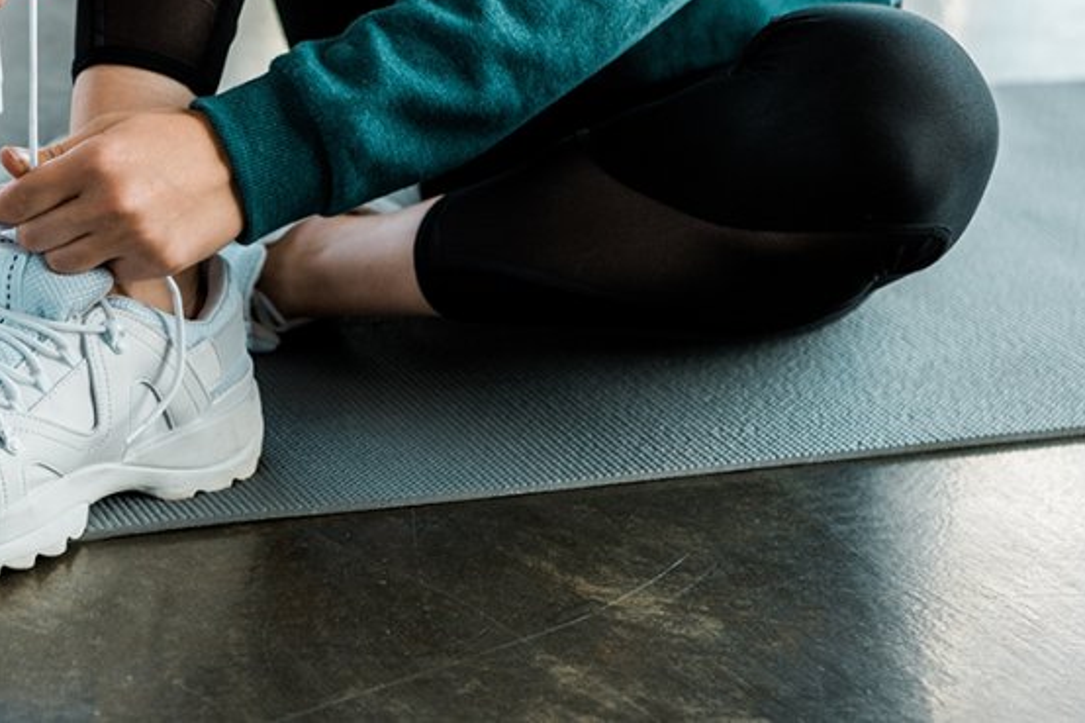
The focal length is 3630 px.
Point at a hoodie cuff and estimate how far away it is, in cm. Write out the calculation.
Location: (269, 151)
Opposite edges: (245, 81), (292, 220)
Size in the image = sqrt((292 - 245)**2 + (220 - 81)**2) = 147 px
Real size ~ 7.4 cm
Distance from the camera = focal length * real size / size in the image = 3630 * 7.4 / 147 = 182.7 cm
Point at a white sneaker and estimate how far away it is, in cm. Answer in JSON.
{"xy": [40, 422], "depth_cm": 191.3}
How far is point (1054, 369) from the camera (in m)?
2.176
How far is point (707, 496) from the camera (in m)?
2.009
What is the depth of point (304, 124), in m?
1.848
